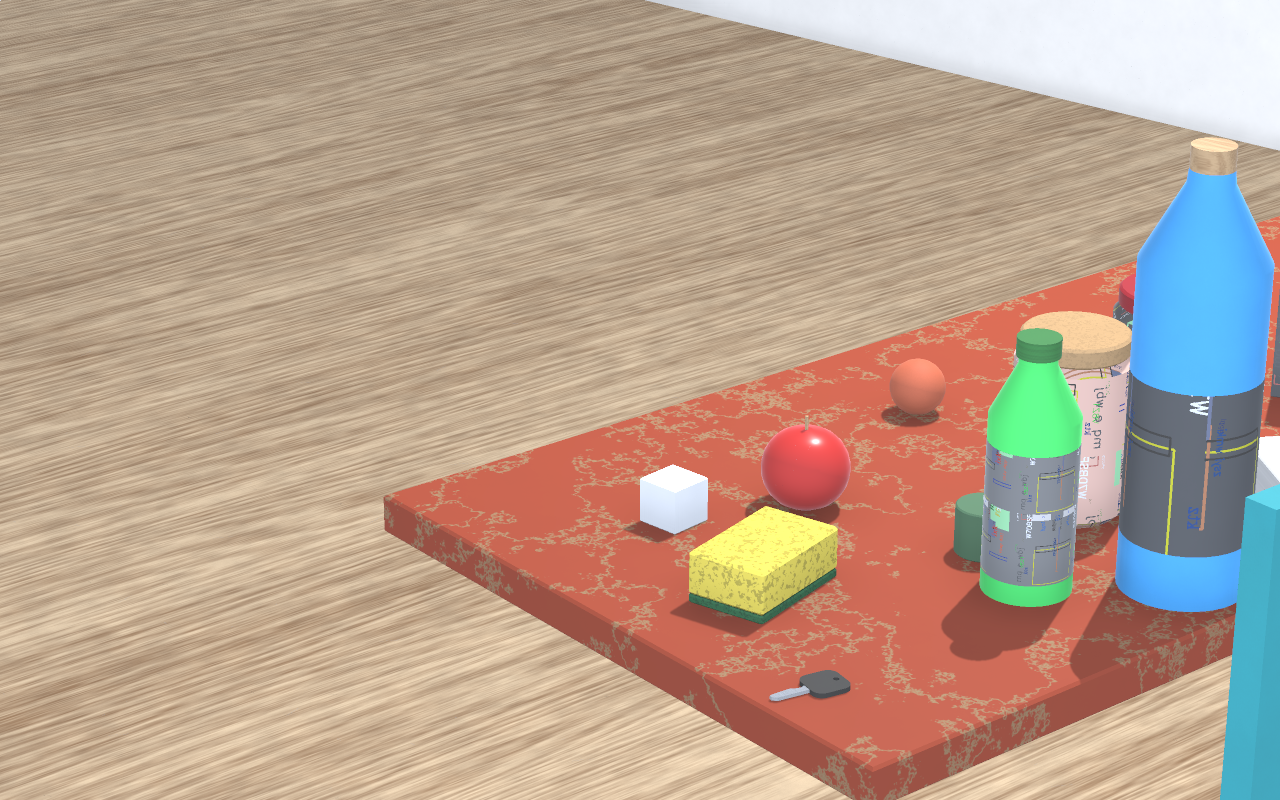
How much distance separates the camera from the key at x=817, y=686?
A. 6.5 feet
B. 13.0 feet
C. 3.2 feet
A. 6.5 feet
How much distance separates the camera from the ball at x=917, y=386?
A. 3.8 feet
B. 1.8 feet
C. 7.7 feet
C. 7.7 feet
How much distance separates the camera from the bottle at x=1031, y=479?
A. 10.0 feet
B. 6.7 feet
B. 6.7 feet
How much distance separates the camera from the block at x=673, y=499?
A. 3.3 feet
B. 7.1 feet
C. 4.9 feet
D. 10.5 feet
B. 7.1 feet
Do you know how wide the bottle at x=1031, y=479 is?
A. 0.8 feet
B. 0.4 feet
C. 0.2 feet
C. 0.2 feet
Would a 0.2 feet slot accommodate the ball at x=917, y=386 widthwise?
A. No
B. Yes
B. Yes
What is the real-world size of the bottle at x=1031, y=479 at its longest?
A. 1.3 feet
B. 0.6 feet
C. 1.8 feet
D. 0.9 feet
B. 0.6 feet
